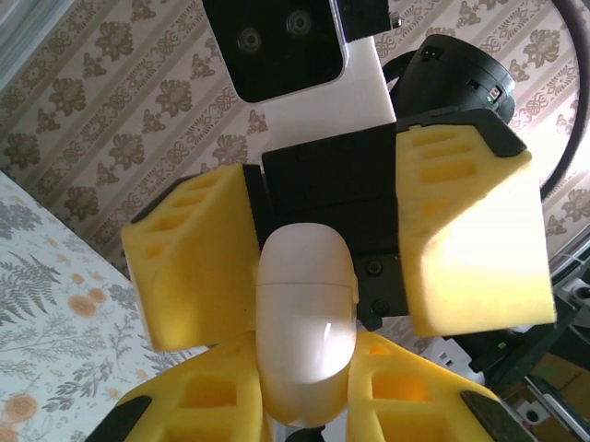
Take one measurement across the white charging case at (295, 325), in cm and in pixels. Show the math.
Physical size ~ 2.1 cm
Edges: (256, 325), (356, 325)
Size in the image = 356 - 256 = 100 px
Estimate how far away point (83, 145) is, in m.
0.668
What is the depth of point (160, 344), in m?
0.067
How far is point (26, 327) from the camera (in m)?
0.419
